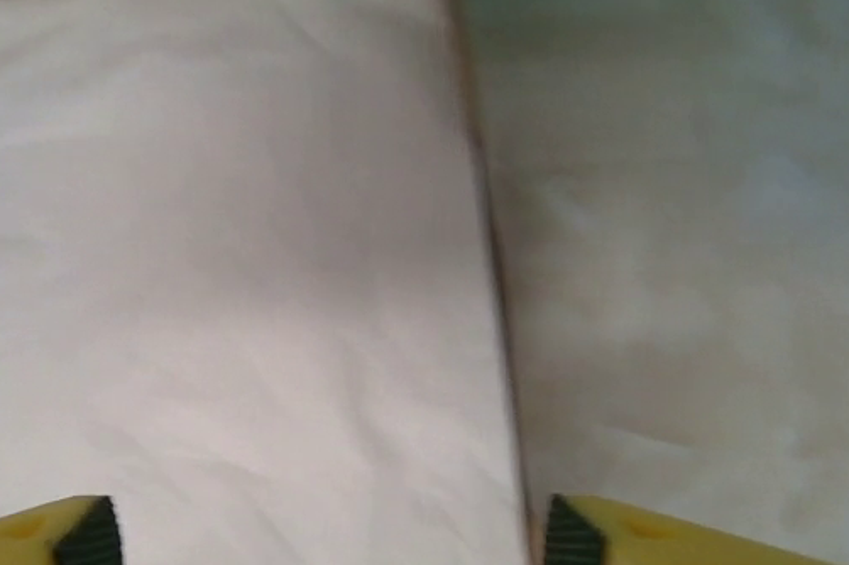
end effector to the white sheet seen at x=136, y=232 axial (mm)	88
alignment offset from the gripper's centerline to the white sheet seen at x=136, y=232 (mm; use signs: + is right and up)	(-49, 9)
